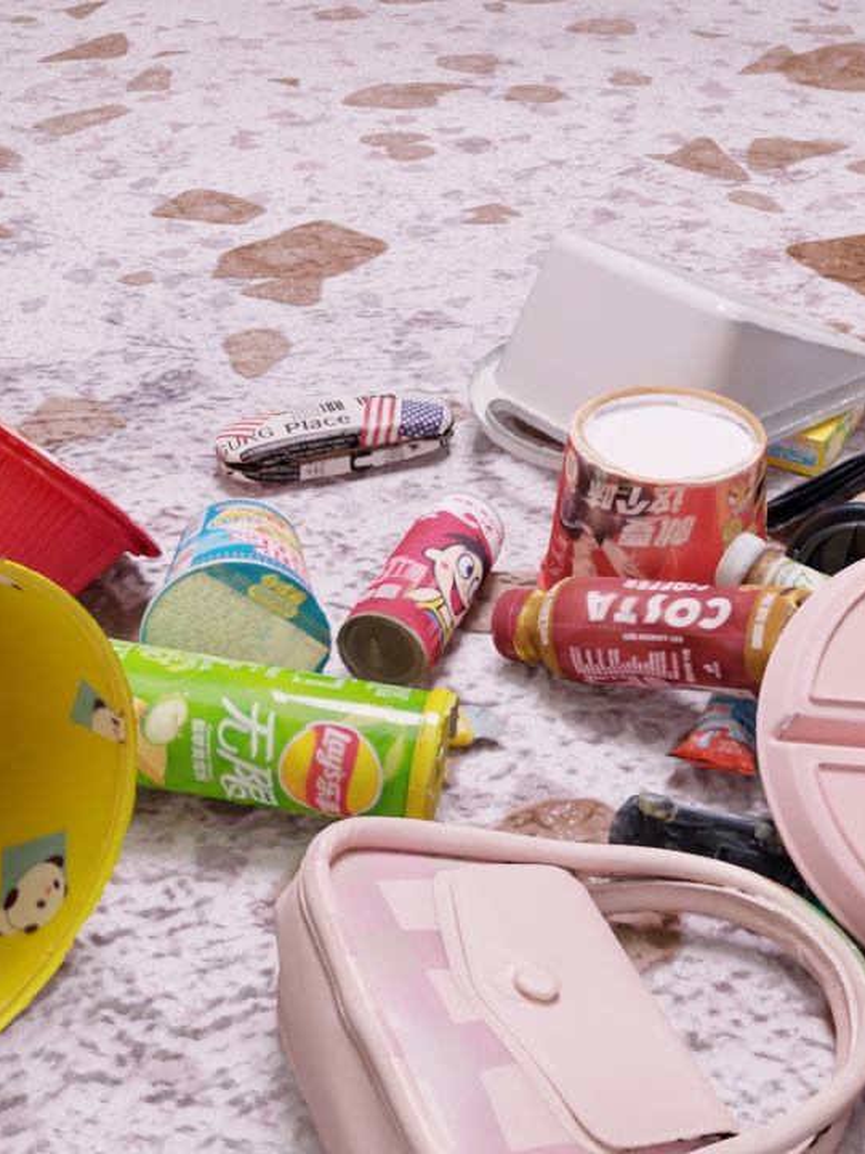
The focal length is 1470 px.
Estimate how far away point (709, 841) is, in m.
0.652
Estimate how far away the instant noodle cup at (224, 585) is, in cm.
79.6
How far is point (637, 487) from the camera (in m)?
0.780
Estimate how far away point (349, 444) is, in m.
0.958
